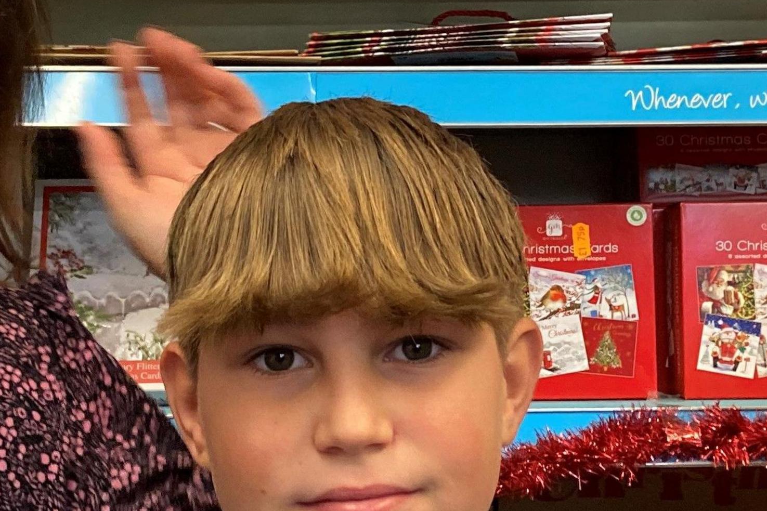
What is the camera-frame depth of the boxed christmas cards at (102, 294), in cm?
219.1
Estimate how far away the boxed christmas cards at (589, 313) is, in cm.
211.3
